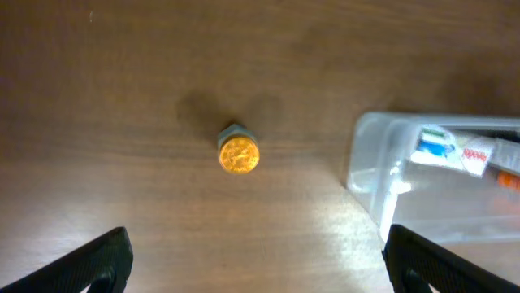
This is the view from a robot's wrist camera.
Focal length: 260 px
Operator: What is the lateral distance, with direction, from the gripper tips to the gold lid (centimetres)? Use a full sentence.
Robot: The arm's lateral step to align the jaws with the gold lid is 2.2 cm to the left.
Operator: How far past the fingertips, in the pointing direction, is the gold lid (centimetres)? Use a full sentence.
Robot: Only counting the approach direction, the gold lid is forward of the fingertip plane by 16.0 cm.
